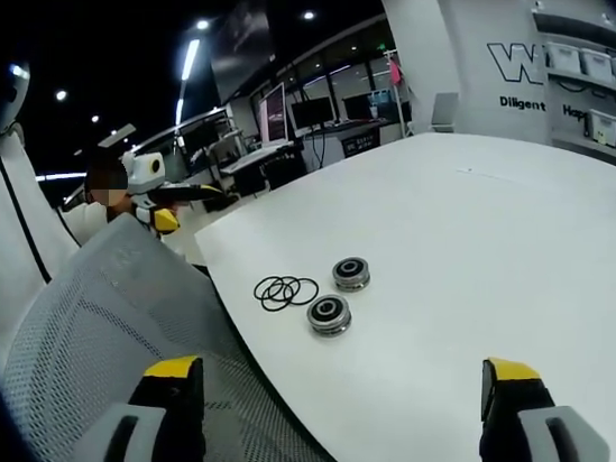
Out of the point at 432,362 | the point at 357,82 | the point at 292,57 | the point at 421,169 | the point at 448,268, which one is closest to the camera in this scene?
the point at 432,362

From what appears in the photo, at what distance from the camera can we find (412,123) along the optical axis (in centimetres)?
236.0

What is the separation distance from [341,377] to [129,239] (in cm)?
32.6

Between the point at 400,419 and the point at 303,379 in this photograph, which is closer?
the point at 400,419

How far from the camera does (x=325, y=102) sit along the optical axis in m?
2.796

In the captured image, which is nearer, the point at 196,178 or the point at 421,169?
the point at 421,169

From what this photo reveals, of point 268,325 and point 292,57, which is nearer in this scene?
point 268,325

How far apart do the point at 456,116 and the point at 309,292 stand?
2281 mm

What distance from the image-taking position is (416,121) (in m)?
2.309

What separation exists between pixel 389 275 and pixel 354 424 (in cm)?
17.1

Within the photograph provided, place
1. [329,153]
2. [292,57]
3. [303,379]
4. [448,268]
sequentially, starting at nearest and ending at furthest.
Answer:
1. [303,379]
2. [448,268]
3. [329,153]
4. [292,57]

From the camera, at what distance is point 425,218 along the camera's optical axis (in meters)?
0.344

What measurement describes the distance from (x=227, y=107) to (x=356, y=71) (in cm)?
324.0

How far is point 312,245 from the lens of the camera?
14.66 inches

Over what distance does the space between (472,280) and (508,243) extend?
96 mm

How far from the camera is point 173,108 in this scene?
4.101 meters

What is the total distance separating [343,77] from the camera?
3.627m

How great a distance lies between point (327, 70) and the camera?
3771 millimetres

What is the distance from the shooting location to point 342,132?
216.8 cm

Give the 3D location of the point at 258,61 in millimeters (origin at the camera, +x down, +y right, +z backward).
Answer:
(-572, -181, -638)

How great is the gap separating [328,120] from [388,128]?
869mm

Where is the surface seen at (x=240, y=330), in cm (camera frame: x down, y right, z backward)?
(11.4, -8.1, -25.4)

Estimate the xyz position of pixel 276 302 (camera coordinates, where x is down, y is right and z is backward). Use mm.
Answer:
(86, -39, -279)
